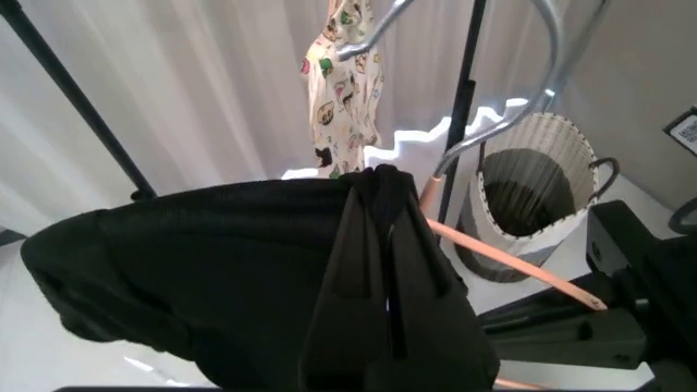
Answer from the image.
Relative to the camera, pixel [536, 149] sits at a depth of 1.23 m.
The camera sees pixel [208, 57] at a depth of 1.09 m.
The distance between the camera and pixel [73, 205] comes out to 1.29 m.
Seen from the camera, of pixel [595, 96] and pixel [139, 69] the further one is pixel [595, 96].
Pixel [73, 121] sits 1.07 m from the camera.
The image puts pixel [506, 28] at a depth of 1.43 m.
